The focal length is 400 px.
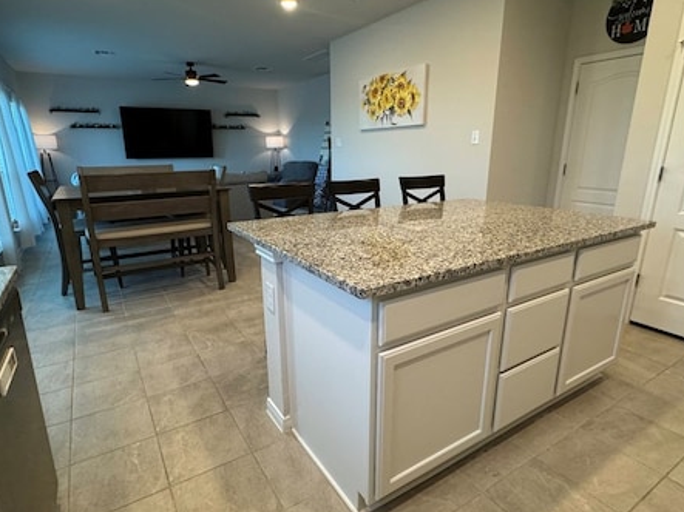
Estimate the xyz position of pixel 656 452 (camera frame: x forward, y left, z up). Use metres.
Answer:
(1.61, -1.26, -0.79)

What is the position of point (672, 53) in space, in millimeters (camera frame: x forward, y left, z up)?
(2314, -1892, 1164)

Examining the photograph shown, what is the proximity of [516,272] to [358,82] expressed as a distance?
12.6 ft

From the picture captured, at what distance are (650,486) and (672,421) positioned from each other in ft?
1.61

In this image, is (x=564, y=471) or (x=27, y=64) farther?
(x=27, y=64)

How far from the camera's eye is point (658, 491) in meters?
1.43

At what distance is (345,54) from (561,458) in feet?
15.0

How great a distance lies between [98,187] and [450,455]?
109 inches

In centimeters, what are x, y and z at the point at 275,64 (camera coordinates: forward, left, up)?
(623, 106, 301)

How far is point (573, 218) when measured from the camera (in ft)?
6.09

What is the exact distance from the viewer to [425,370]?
1213 millimetres

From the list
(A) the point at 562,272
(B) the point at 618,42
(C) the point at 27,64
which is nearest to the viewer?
(A) the point at 562,272

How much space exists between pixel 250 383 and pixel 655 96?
2874 millimetres

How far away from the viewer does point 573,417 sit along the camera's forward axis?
1808 mm

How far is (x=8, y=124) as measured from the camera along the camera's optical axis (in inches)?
182

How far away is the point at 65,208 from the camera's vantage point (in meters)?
2.89

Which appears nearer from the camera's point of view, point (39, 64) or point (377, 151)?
point (377, 151)

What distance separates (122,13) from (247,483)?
14.0ft

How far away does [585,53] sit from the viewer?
344 centimetres

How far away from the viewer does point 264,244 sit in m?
1.43

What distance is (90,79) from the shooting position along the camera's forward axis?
7.18 m

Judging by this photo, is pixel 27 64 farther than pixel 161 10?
Yes

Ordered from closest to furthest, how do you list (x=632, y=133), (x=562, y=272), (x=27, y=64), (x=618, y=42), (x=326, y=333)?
(x=326, y=333)
(x=562, y=272)
(x=632, y=133)
(x=618, y=42)
(x=27, y=64)
